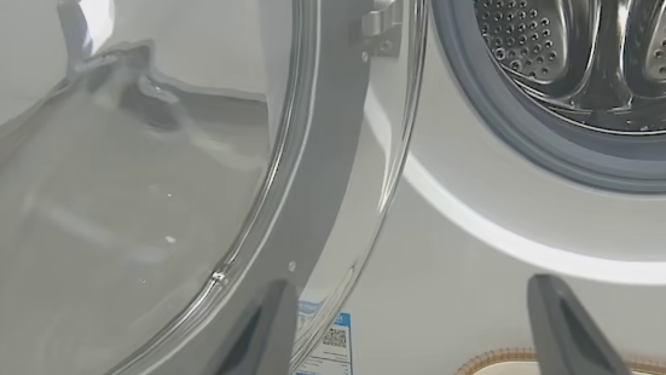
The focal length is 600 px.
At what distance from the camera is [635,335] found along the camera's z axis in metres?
0.44

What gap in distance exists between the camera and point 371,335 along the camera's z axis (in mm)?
531

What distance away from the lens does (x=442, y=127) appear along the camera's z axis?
412mm

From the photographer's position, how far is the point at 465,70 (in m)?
0.38

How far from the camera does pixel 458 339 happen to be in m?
0.51

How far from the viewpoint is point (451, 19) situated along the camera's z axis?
14.36 inches

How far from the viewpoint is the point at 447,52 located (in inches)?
14.88

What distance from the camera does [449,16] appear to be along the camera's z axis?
1.196ft
